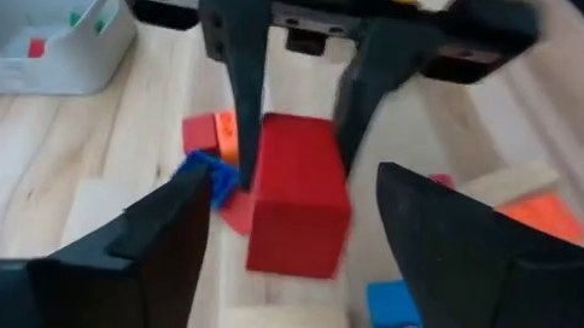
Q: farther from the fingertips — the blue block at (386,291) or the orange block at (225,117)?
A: the orange block
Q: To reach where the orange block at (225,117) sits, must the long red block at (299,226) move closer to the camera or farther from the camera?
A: farther
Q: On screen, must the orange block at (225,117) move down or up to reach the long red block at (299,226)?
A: down
